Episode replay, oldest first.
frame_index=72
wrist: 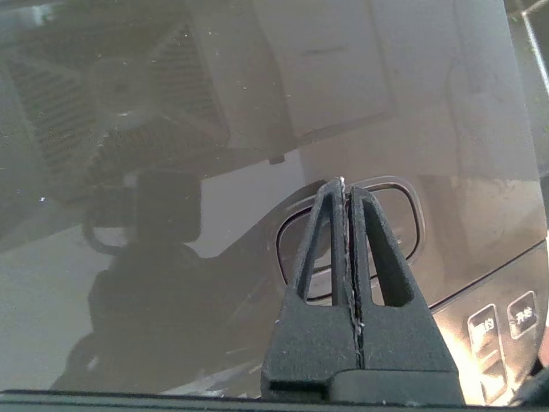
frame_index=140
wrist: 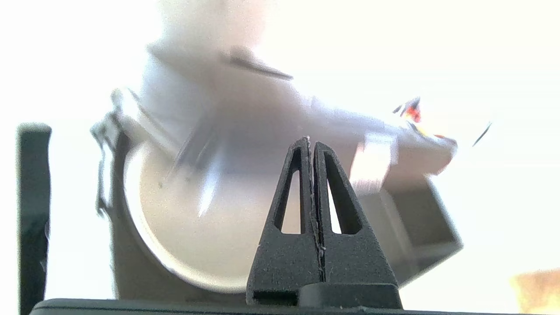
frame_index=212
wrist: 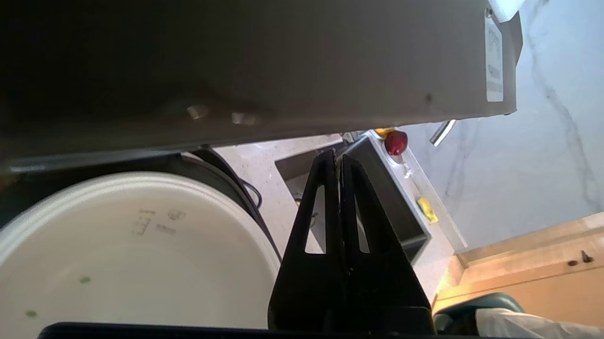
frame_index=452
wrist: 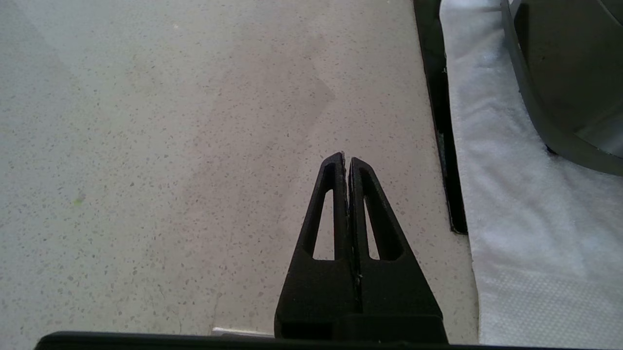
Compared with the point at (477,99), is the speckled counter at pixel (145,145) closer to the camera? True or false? True.
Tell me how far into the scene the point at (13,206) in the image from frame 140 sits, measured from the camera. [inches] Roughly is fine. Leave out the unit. 14
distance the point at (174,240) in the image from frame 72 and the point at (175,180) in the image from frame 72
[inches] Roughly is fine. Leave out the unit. 1
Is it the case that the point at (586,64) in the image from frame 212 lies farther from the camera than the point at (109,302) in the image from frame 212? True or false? True.
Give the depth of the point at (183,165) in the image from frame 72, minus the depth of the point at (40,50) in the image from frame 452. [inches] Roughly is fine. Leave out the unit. -9
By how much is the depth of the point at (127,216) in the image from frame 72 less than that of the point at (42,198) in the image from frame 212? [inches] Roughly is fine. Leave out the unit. 2
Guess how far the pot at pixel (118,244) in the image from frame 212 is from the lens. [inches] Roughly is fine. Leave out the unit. 11
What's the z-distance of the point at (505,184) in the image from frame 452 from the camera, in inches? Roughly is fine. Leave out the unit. 13
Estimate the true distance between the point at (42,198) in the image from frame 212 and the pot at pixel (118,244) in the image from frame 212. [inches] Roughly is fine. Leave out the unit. 4
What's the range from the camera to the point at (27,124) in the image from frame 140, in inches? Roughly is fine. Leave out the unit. 16
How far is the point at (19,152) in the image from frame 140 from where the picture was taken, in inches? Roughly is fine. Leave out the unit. 15
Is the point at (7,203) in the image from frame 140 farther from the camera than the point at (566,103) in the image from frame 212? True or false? False.
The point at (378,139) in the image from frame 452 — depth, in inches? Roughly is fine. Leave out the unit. 14
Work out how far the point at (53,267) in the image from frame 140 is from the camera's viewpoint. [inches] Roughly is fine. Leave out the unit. 14
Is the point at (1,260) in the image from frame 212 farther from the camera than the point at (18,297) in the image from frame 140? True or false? False.
